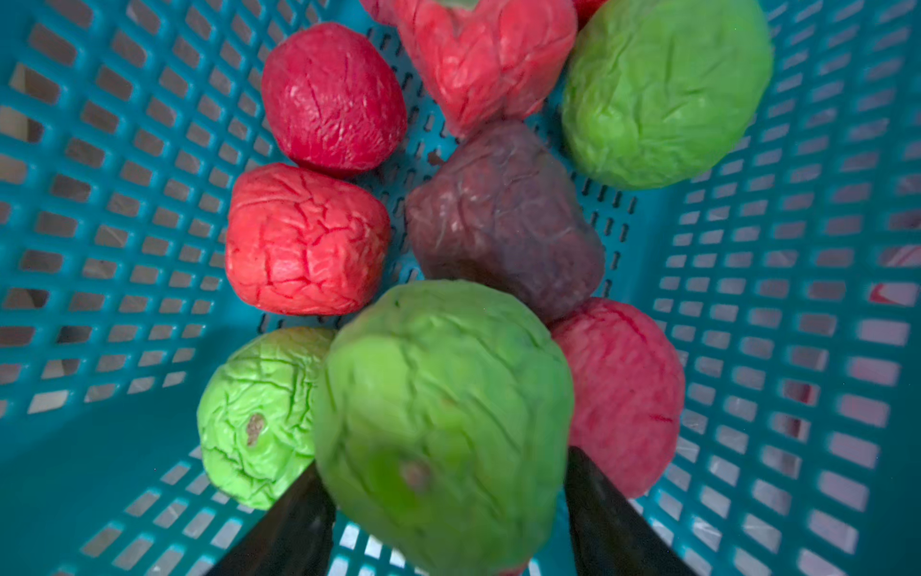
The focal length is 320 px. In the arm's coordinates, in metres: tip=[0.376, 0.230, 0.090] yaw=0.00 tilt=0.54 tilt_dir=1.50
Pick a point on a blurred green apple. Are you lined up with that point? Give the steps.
Blurred green apple: at (439, 413)
Spot straight below the gripper: (453, 467)
Offset right in the image ≈ -0.004 m
Offset up in the image ≈ 0.023 m
Image right, in the arm's axes = (cos(yaw), sin(yaw)) = (cos(0.00), sin(0.00)) = (1.000, 0.000)
Image up, in the arm's axes = (-sin(yaw), cos(yaw)) = (0.000, 1.000)
Move = offset right * image right + offset up * image up = -0.004 * (1.000, 0.000) + 0.023 * (0.000, 1.000) = (-0.004, 0.023) m
Target = tip + move = (0.376, 0.230) + (-0.004, 0.023) = (0.372, 0.253) m
Distance to move = sqrt((-0.004)^2 + 0.023^2) = 0.023 m
Lined up (within 0.02 m)? 0.023 >= 0.02, so no
